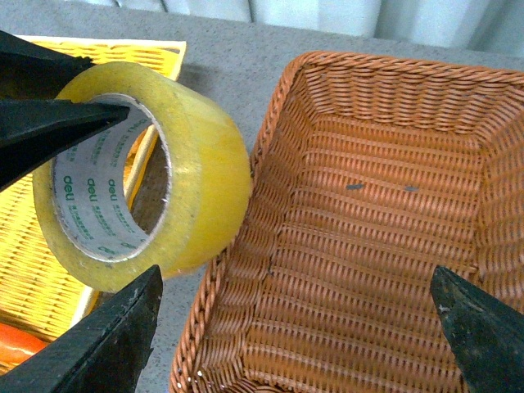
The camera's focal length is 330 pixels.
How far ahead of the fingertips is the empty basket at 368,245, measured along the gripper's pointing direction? 16.1 cm
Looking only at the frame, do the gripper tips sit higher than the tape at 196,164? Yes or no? No
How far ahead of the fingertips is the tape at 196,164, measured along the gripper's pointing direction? 5.4 cm
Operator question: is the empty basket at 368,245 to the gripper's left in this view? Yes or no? No
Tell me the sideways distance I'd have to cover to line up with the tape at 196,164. 3.6 cm to the left
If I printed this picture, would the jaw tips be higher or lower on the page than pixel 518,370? Higher
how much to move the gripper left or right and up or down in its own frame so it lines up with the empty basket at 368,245 8.8 cm to the right, 11.4 cm down
